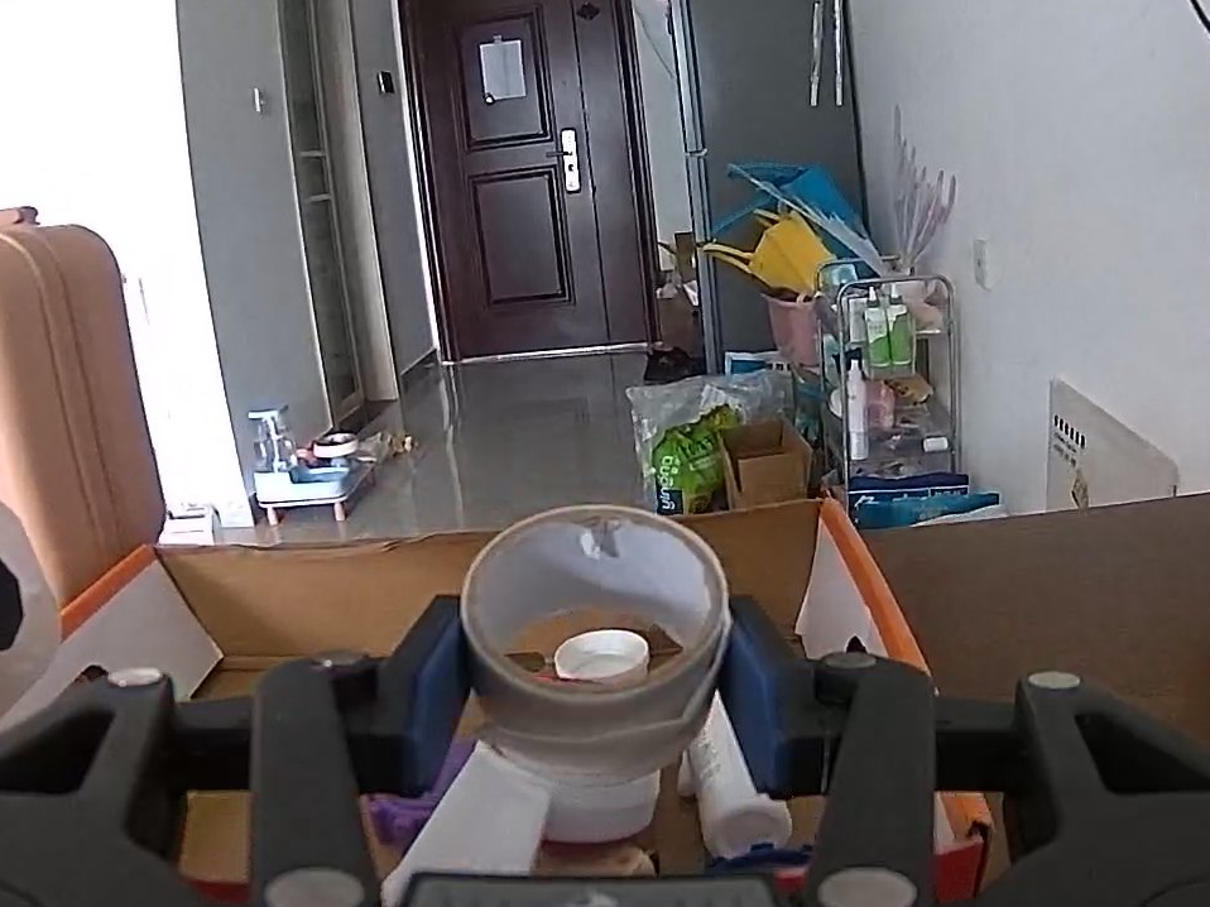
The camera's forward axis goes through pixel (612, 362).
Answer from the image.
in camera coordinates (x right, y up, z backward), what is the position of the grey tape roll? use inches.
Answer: (0.1, -1.0, -6.0)
